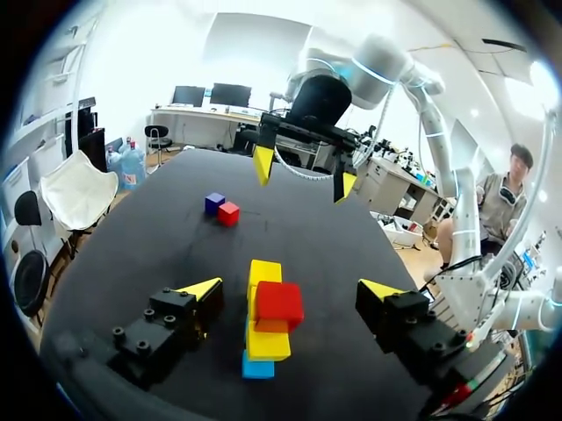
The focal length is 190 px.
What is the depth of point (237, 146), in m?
2.26
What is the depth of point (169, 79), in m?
1.92
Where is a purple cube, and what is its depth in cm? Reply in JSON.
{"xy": [215, 203], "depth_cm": 34.1}
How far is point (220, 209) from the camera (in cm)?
33.4
